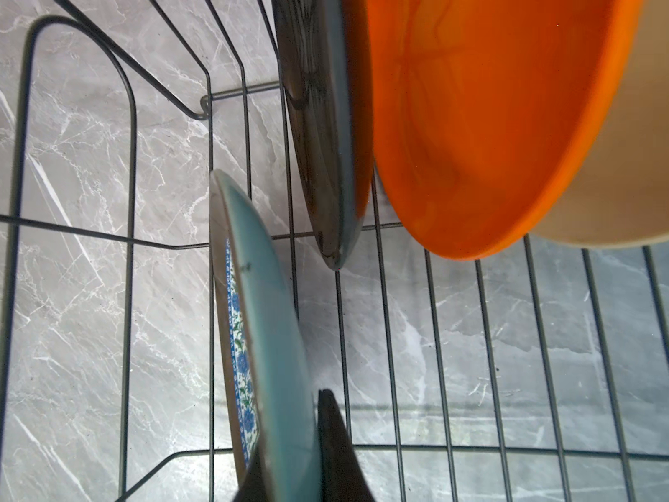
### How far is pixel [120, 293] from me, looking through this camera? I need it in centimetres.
20.0

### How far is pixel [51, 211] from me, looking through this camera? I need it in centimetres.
21.1

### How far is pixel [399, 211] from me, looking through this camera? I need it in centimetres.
16.2

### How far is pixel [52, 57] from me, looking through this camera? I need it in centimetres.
22.7

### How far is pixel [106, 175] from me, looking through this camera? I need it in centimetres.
21.1

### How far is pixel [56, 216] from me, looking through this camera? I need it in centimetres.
21.1

